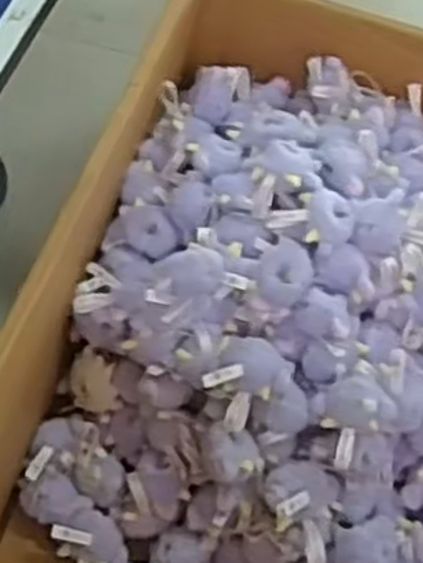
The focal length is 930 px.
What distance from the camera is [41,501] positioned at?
915 mm

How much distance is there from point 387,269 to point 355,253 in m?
0.036

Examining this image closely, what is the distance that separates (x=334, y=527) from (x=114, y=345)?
26.3cm

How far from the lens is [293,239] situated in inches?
35.11

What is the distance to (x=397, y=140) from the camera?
98.3 centimetres

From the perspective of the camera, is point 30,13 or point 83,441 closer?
point 30,13

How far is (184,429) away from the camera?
90.3 cm

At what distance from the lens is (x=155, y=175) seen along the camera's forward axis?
97.4cm

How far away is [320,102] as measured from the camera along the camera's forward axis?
1016 mm

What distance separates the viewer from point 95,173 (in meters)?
0.832

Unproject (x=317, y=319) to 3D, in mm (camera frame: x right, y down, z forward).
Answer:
(97, 33, 874)

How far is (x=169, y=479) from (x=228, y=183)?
0.291 metres

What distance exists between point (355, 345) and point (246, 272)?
12.0 cm

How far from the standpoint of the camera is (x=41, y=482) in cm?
91.8

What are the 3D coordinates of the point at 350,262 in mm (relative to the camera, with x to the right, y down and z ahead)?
(129, -19, 882)

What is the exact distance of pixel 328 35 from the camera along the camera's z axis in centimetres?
101.6

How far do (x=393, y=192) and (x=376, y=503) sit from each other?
0.286 metres

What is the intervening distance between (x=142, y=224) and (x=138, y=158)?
0.273 ft

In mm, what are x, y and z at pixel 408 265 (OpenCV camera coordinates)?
(184, -16, 895)
